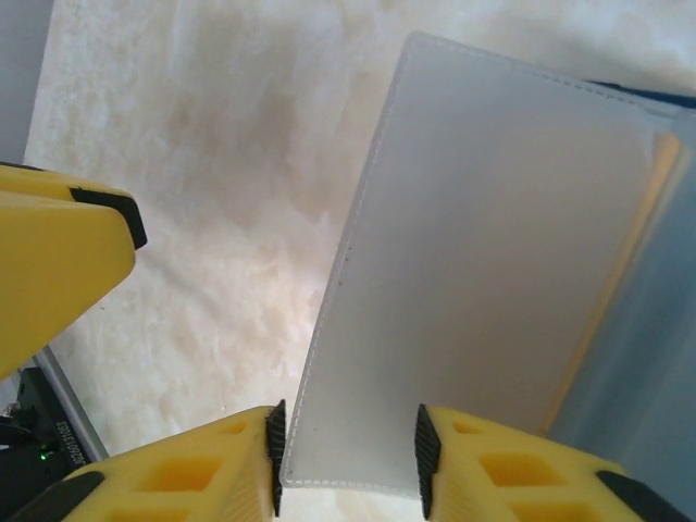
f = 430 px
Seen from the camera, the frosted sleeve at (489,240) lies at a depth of 10.0 cm.
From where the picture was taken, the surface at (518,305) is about 9.8 cm away.
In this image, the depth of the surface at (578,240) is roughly 9.4 cm.
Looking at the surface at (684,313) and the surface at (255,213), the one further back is the surface at (255,213).
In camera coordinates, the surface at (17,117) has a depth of 42.9 cm.
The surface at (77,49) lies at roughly 32.7 cm from the camera.
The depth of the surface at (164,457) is 7.1 cm.
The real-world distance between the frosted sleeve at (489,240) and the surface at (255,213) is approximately 10.5 cm.
